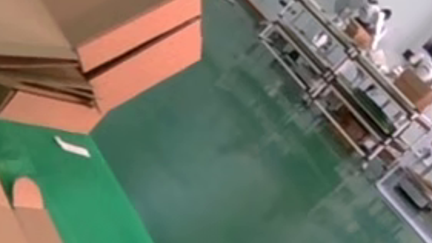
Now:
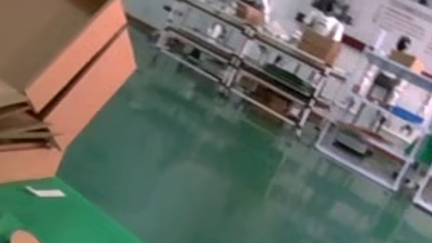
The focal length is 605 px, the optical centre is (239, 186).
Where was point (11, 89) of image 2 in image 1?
[65, 44]
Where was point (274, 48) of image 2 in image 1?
[370, 76]
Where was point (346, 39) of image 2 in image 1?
out of view
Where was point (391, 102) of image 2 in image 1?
out of view
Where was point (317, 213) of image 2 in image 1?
out of view
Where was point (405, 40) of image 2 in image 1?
out of view
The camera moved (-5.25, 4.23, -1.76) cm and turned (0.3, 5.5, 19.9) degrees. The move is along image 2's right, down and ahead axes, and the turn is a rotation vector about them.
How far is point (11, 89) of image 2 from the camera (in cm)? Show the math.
In image 1: (65, 44)
Lens distortion: small
Without the rotation = (65, 44) rotated by (-0.3, -5.5, -19.9) degrees = (-38, 122)
Shift in x = -38 - 11 = -49 px
Pixels from centre = -38 - 239 = -277 px
Depth = (focal length * move right - pixels from centre * move ahead) / shift = (605 * (-5.25) - (-277) * (-1.76)) / (-49) = (-3176.25 - 487.52) / (-49) = -3663.77 / (-49) = 74.8 cm
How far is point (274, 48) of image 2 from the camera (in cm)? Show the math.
In image 1: (370, 76)
Lens distortion: small
Without the rotation = (370, 76) rotated by (-0.3, -5.5, -19.9) degrees = (267, 53)
Shift in x = 267 - 274 = -7 px, too small to triangulate
Depth: about 635.2 cm
